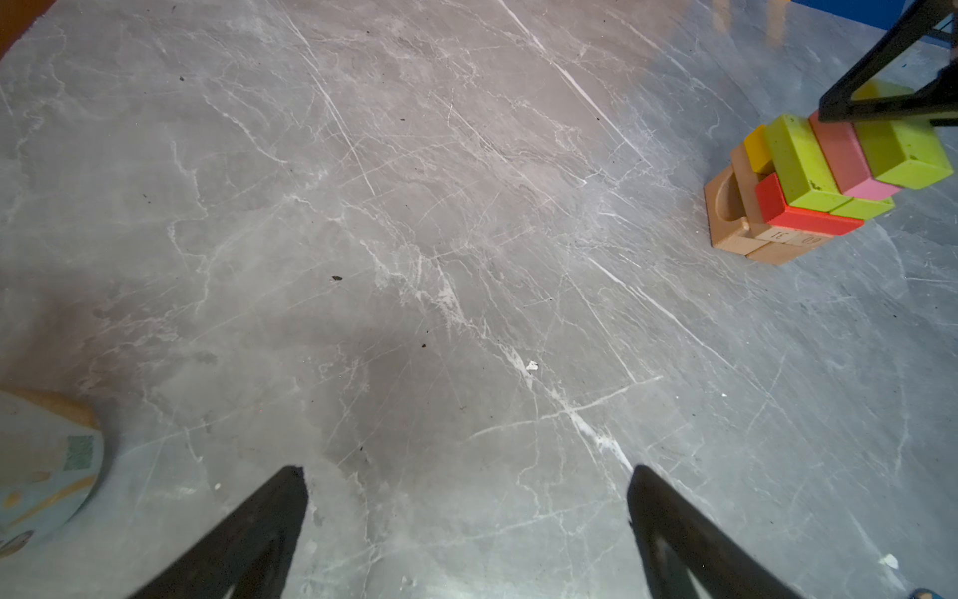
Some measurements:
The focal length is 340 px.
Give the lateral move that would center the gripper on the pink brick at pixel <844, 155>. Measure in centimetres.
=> right: 23.4 cm
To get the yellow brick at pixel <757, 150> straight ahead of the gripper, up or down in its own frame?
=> up
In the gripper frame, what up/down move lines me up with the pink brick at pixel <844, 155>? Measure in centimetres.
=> up: 6.6 cm
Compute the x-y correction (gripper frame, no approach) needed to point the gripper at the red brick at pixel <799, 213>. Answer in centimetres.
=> right: 21.9 cm / up: 3.3 cm
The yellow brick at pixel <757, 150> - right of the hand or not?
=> yes
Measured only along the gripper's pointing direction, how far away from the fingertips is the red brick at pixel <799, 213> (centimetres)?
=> about 15.3 cm
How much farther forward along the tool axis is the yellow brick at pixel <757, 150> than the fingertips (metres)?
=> about 0.198 m
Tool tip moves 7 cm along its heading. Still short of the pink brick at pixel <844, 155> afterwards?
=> yes
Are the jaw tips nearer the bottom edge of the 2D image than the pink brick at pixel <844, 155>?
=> yes
